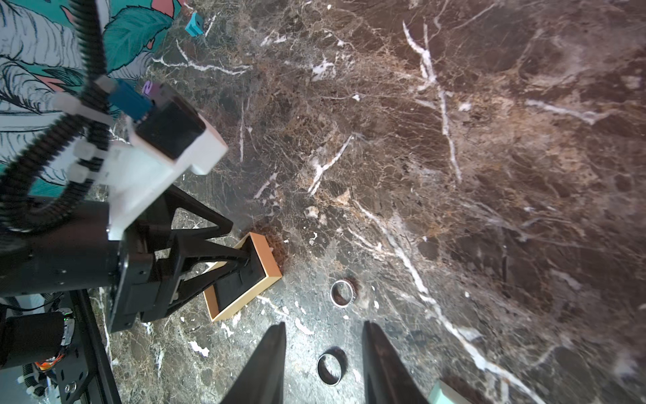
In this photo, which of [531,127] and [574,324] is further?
[531,127]

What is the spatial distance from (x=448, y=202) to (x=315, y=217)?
0.12 m

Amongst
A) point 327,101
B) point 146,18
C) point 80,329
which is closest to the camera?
point 327,101

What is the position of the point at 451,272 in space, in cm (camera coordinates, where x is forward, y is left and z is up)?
(16.9, -9.9, -4.5)

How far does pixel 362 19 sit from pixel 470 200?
0.22 m

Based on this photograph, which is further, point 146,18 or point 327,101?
point 146,18

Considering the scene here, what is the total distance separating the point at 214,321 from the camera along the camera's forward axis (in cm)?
22.5

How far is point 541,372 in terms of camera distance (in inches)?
5.49

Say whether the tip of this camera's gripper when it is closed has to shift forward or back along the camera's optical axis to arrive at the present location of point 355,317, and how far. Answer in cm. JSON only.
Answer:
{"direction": "forward", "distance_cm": 9.5}

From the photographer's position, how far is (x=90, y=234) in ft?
0.46

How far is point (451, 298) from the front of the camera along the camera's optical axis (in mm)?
166

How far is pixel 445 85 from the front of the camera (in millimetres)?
200

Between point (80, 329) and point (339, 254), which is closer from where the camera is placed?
point (339, 254)

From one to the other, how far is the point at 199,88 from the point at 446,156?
0.36m

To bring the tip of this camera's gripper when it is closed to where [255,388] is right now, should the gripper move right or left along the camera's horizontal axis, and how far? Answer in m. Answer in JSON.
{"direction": "left", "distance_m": 0.018}

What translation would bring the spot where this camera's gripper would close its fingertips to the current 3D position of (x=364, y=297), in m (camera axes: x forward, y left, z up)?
(0.096, -0.038, -0.019)

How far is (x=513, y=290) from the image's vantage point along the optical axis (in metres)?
0.15

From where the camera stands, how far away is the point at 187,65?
0.38 m

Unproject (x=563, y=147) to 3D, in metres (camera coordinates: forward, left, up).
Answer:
(0.158, -0.170, 0.039)

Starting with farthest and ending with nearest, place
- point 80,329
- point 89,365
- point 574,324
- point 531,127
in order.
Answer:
point 80,329
point 89,365
point 531,127
point 574,324

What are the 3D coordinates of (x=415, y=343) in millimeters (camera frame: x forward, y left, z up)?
(169, -72, -95)

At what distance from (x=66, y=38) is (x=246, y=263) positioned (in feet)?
1.73

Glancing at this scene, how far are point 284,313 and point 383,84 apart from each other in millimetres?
230

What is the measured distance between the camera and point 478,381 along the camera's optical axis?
151 millimetres

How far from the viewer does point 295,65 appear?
27.9 cm

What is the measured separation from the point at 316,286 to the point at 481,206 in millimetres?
149

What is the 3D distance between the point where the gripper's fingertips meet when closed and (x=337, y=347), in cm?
11.4
